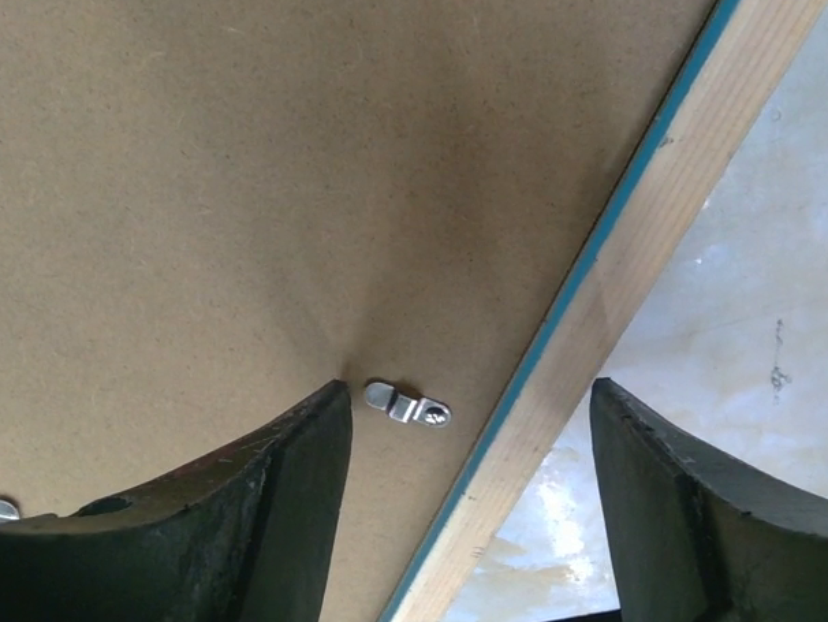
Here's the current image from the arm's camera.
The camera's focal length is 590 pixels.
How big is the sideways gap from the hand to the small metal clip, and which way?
left 1.7 cm
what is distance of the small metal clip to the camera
about 16.0 cm
